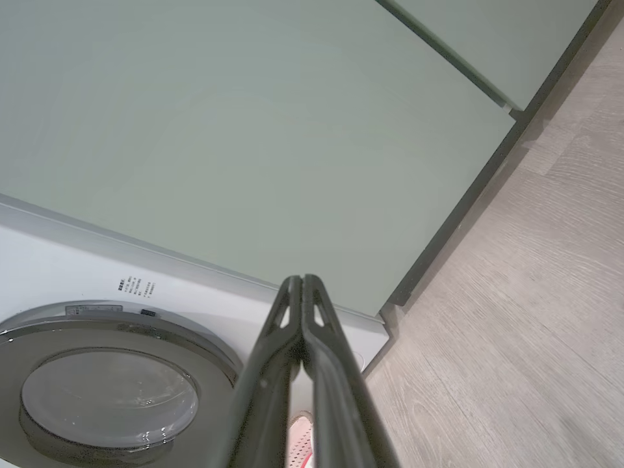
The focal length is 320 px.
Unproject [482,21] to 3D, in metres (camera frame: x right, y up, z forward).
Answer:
(0.236, 0.293, 0.460)

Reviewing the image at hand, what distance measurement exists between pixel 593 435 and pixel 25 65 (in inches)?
31.06

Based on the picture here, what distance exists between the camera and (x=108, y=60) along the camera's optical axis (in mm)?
369

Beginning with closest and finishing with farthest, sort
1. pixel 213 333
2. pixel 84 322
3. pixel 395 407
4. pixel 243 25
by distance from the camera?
pixel 243 25, pixel 84 322, pixel 213 333, pixel 395 407

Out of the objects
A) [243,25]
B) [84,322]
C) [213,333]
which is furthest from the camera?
[213,333]

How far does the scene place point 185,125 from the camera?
418 mm

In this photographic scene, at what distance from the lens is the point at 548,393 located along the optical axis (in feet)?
1.362

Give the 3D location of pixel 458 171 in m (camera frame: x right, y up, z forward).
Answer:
(0.247, 0.104, 0.552)

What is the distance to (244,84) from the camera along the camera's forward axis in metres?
0.417

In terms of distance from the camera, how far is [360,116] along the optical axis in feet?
1.550

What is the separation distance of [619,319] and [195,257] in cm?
58.0

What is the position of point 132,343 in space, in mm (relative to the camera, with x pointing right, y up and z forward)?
(-281, -171, 474)

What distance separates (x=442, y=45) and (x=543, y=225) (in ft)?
1.048

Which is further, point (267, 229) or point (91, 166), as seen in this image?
point (267, 229)

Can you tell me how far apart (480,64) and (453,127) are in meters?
0.089

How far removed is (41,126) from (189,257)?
0.813ft

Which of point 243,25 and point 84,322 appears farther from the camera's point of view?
point 84,322

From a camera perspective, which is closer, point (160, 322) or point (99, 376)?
point (160, 322)

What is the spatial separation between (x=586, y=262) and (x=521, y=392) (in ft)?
0.675

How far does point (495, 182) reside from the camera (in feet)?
2.090

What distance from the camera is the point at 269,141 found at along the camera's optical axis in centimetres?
45.3

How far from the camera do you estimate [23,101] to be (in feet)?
1.182

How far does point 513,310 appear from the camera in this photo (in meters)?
0.506
